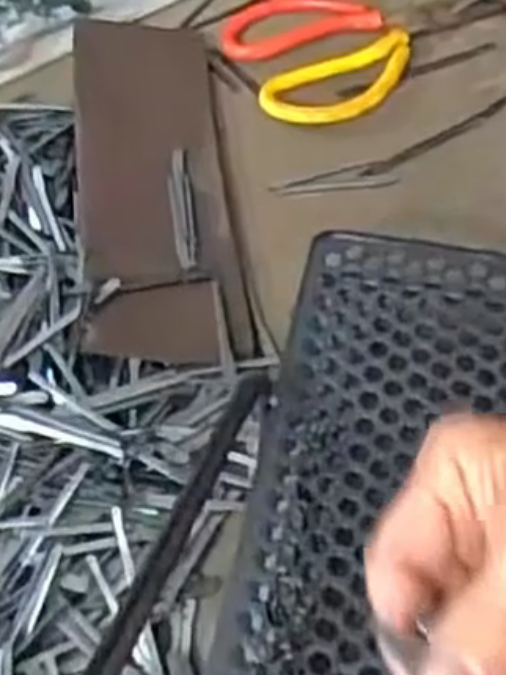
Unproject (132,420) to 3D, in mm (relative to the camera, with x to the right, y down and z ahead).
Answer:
(-58, 39, 514)

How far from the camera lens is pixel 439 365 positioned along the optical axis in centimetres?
44.8

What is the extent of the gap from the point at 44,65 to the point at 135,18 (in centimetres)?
7.2

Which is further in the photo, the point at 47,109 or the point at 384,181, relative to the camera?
the point at 47,109

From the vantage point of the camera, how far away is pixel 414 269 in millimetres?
474

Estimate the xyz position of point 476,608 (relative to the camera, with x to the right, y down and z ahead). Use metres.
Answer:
(0.061, 0.074, 0.313)

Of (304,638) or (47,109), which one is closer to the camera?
(304,638)

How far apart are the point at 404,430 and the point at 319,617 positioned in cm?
8.3

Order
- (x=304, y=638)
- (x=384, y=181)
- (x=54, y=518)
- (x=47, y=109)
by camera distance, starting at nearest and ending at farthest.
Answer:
1. (x=304, y=638)
2. (x=54, y=518)
3. (x=384, y=181)
4. (x=47, y=109)

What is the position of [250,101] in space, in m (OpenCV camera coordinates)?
(-0.001, -0.148, 0.656)

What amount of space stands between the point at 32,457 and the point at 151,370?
0.240 ft

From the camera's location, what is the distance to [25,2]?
2.142 ft

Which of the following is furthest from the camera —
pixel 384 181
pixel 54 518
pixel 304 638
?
pixel 384 181

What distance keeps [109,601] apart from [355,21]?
15.91 inches

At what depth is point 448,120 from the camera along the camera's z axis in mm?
623

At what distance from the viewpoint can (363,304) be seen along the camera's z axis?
0.466 metres

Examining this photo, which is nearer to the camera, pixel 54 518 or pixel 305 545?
pixel 305 545

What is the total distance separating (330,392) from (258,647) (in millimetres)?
109

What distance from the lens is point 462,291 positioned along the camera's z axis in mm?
468

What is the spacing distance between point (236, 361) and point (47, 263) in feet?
0.385

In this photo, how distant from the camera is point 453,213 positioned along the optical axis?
1.910 feet

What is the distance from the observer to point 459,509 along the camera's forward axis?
0.332 m

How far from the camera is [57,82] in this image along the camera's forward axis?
71.7 cm
